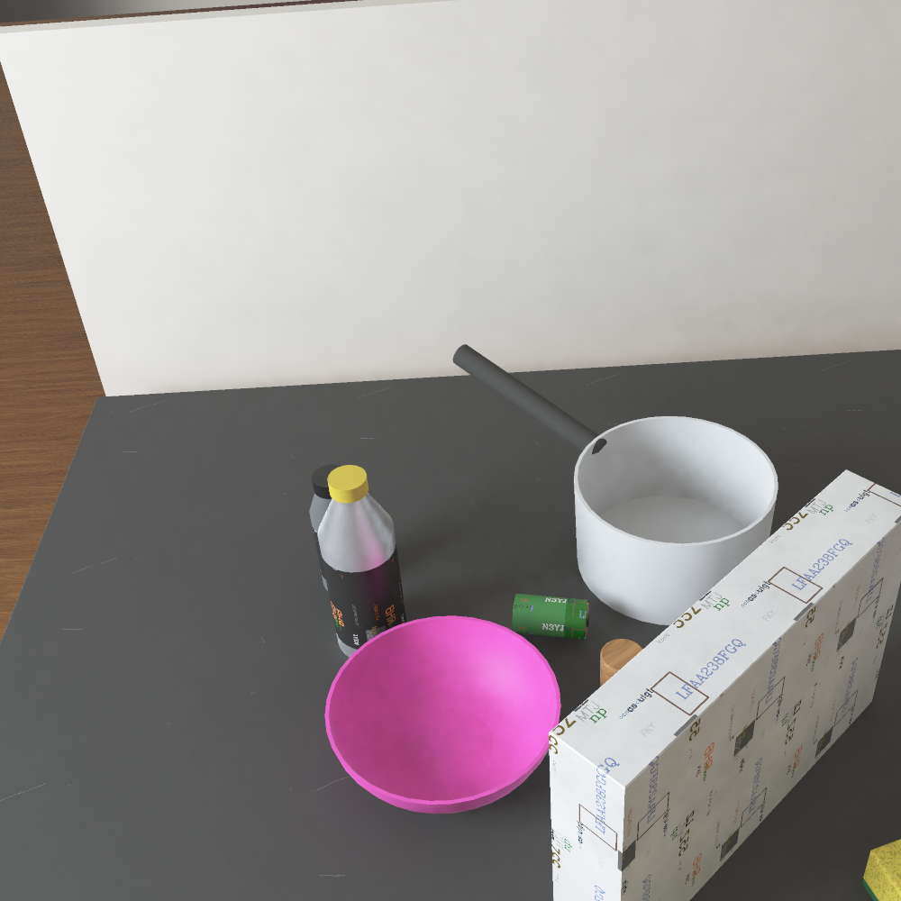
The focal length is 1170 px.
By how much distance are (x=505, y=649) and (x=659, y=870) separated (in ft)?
0.806

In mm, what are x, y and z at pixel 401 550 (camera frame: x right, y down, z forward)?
(-45, 93, 1082)

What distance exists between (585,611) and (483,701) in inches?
4.45

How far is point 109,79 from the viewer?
113.8 centimetres

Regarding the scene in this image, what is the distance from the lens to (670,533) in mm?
1069

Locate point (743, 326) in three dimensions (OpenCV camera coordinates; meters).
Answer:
(0.330, -0.140, 1.317)

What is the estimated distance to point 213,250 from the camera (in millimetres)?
1256

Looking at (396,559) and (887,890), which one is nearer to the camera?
(887,890)

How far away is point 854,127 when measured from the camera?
117.0 cm

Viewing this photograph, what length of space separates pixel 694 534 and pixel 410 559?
0.260m

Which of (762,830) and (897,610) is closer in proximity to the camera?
(762,830)

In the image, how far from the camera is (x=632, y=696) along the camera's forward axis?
26.54 inches

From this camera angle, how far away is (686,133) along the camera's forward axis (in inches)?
46.21

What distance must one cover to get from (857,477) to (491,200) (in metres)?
0.551

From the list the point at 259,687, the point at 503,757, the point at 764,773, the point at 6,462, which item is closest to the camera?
the point at 764,773

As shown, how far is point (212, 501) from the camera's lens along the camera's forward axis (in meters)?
1.157

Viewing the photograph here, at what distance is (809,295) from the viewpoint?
1.292 m
